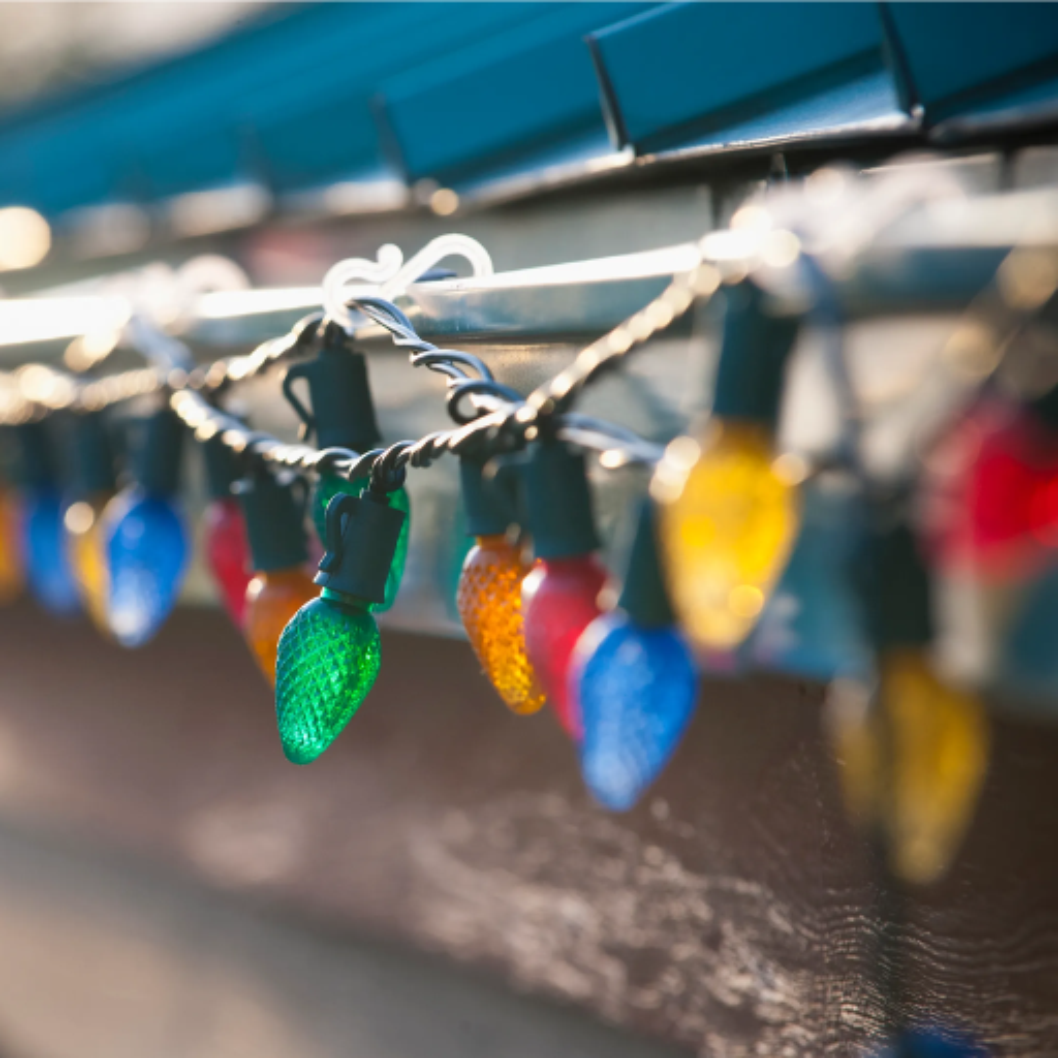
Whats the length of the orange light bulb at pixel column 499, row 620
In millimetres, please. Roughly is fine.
32 mm
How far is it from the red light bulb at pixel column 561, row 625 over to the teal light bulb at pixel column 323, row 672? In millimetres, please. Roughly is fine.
40 mm
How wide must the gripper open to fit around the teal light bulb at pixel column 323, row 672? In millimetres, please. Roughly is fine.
16 mm
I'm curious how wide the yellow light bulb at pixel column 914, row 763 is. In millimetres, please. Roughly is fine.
21 mm
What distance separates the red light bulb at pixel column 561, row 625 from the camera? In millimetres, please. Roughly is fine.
256 mm
